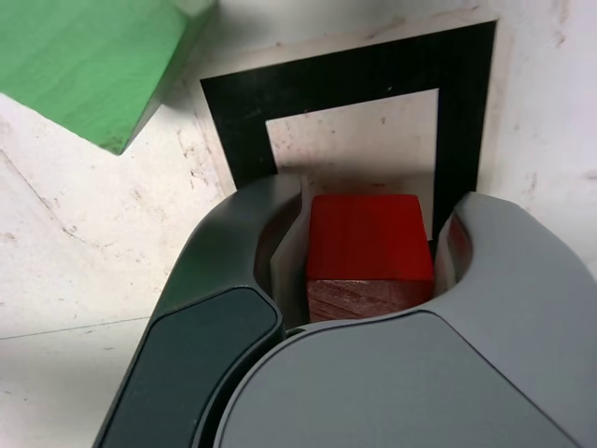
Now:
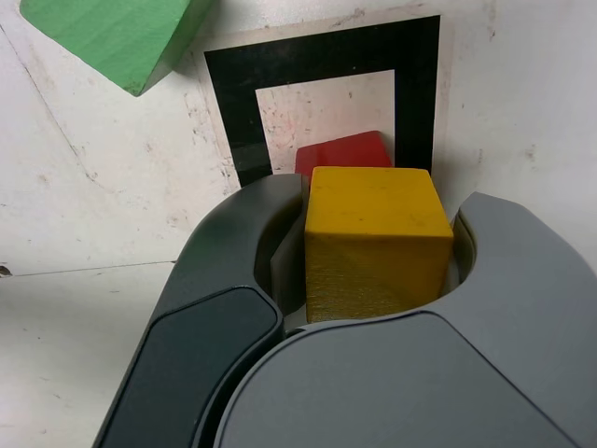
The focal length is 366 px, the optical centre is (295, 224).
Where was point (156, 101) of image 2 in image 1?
[142, 141]
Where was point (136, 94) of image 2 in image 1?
[118, 152]
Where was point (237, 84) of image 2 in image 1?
[243, 116]
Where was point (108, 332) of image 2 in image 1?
[105, 388]
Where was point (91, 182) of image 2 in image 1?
[70, 237]
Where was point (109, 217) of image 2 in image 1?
[95, 273]
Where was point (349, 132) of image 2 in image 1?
[380, 163]
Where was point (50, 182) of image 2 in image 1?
[20, 240]
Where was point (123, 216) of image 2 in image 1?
[112, 270]
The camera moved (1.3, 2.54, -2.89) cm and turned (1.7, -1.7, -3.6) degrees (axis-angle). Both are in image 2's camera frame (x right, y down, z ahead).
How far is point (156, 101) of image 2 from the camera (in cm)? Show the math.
Same point in image 1: (142, 141)
Lens distortion: small
With the camera's turn undone = (142, 141) rotated by (-1.7, 1.7, 3.6) degrees = (161, 144)
Shift in y = 144 - 101 = 43 px
Pixels from centre = 144 - 224 = -80 px
Depth = (focal length × move down - pixels from centre × move ahead) / shift = (366 × 2.54 - (-80) × (-2.89)) / 43 = (929.64 - 231.2) / 43 = 698.44 / 43 = 16.2 cm
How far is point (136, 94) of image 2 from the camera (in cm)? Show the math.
Same point in image 1: (118, 152)
Lens distortion: small
With the camera's turn undone = (118, 152) rotated by (-1.7, 1.7, 3.6) degrees = (137, 154)
Shift in y = 154 - 94 = 60 px
Pixels from centre = 154 - 224 = -70 px
Depth = (focal length × move down - pixels from centre × move ahead) / shift = (366 × 2.54 - (-70) × (-2.89)) / 60 = (929.64 - 202.3) / 60 = 727.34 / 60 = 12.1 cm
